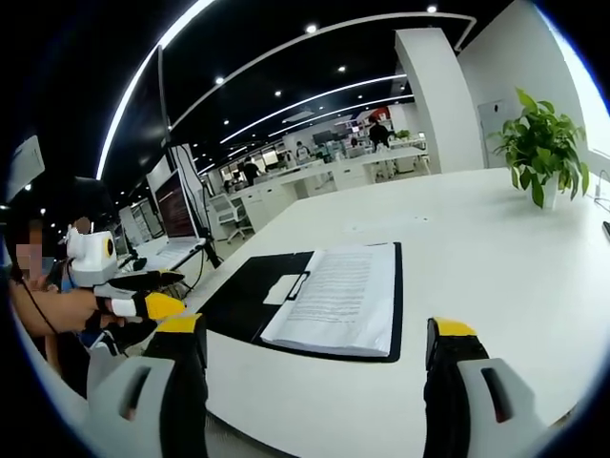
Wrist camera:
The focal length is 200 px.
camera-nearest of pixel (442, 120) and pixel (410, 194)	pixel (410, 194)
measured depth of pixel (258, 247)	749 mm
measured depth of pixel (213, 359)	290 mm
